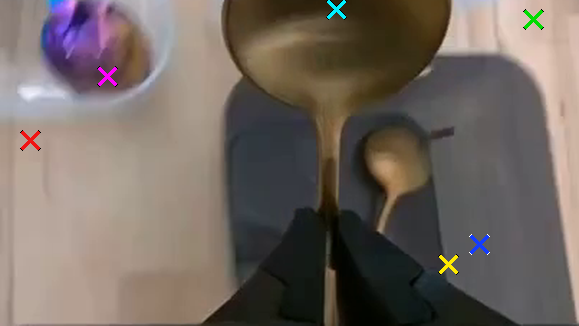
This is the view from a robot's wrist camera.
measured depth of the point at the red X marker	22.3 cm
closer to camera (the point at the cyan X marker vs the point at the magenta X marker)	the point at the cyan X marker
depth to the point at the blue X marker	24.4 cm
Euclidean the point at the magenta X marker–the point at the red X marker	5.7 cm
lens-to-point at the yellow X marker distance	26.8 cm
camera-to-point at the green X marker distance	30.6 cm
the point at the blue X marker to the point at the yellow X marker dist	3.0 cm
